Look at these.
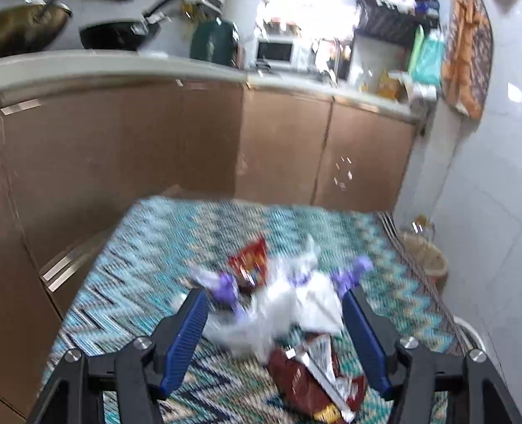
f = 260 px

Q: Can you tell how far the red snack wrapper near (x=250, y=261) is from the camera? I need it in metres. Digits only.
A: 0.344
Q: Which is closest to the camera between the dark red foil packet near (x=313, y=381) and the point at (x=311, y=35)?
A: dark red foil packet near (x=313, y=381)
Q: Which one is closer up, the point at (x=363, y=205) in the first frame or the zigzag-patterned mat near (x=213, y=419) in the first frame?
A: zigzag-patterned mat near (x=213, y=419) in the first frame
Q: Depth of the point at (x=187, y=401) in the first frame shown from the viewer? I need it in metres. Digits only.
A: 0.196
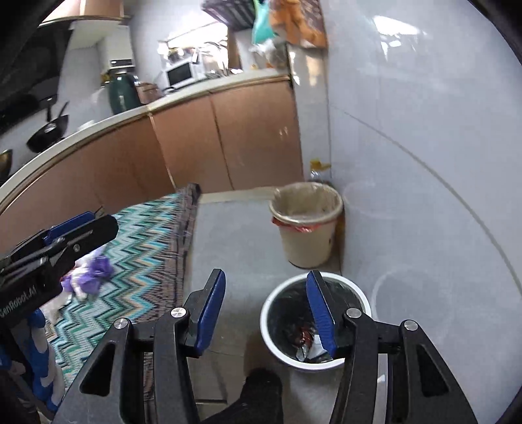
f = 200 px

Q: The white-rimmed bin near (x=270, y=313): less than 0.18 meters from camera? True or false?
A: False.
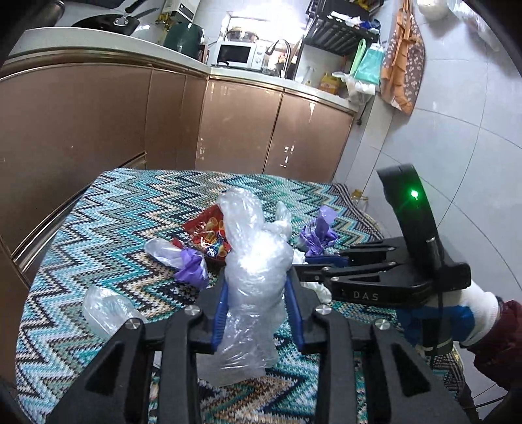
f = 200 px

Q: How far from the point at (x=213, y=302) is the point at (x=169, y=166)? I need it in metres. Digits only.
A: 0.924
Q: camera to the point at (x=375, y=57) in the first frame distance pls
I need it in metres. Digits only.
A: 1.415
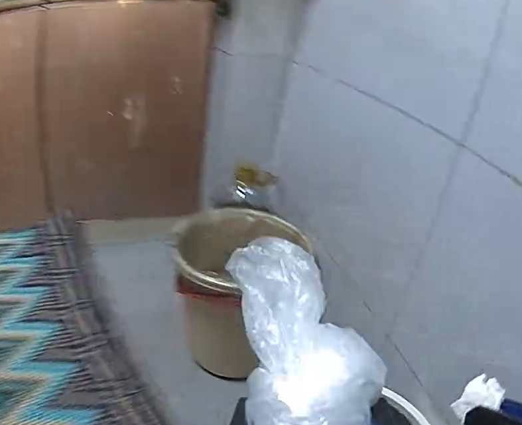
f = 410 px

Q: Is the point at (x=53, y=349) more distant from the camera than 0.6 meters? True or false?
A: False.
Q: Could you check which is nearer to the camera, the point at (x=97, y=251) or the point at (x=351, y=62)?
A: point at (x=351, y=62)
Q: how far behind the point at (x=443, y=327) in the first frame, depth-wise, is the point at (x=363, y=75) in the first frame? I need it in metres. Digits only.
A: 1.197
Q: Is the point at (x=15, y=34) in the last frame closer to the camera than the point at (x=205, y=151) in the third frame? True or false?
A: True.
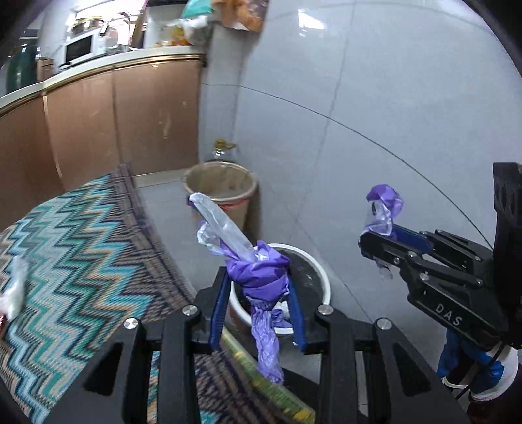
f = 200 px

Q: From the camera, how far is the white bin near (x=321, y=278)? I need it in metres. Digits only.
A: 0.475
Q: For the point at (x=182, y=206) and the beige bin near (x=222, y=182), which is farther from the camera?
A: point at (x=182, y=206)
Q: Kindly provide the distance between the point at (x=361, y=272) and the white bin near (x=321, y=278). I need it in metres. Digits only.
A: 0.119
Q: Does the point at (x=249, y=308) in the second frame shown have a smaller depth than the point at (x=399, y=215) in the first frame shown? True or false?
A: True.
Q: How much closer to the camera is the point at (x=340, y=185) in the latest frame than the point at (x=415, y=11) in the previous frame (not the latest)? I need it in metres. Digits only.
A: 0.098
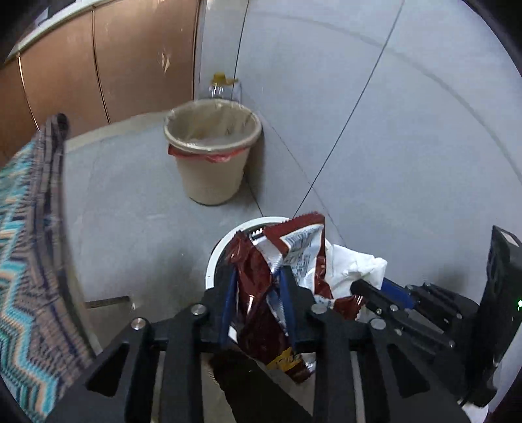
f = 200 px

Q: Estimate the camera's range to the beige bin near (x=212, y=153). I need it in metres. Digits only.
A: 0.440
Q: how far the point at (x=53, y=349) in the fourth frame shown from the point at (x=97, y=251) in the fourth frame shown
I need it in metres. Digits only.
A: 0.980
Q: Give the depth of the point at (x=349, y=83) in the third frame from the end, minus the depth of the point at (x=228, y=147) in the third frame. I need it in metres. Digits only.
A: -0.508
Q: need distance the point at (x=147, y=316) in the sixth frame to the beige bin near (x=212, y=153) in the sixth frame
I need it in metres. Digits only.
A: 0.479
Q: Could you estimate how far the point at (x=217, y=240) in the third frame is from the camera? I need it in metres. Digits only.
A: 0.217
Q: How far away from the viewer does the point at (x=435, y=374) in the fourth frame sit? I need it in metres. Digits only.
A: 0.460
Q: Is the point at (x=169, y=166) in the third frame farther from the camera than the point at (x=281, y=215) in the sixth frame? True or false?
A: True.
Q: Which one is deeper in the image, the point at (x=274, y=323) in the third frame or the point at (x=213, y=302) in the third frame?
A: point at (x=274, y=323) in the third frame
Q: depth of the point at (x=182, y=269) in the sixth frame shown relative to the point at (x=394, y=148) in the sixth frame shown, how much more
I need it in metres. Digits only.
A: 0.349
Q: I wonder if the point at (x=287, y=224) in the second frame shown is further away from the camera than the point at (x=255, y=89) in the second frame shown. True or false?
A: False.
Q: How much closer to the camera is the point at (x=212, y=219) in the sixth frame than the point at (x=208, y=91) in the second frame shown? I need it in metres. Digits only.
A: 0.267
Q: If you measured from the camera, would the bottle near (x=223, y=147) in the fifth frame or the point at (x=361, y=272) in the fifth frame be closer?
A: point at (x=361, y=272) in the fifth frame
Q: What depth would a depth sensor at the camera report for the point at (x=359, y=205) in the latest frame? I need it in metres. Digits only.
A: 0.286
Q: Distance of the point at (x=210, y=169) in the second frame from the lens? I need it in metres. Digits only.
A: 1.235
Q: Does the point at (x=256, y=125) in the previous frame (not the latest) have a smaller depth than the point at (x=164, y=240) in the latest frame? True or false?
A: False.
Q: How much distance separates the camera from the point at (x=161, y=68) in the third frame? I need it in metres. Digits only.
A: 0.485
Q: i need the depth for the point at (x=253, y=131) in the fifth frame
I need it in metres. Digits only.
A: 0.715
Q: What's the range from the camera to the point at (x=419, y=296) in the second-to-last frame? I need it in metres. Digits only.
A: 0.083
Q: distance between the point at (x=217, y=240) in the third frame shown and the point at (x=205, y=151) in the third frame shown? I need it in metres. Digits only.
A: 1.119
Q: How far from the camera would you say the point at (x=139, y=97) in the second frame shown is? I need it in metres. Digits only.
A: 0.968
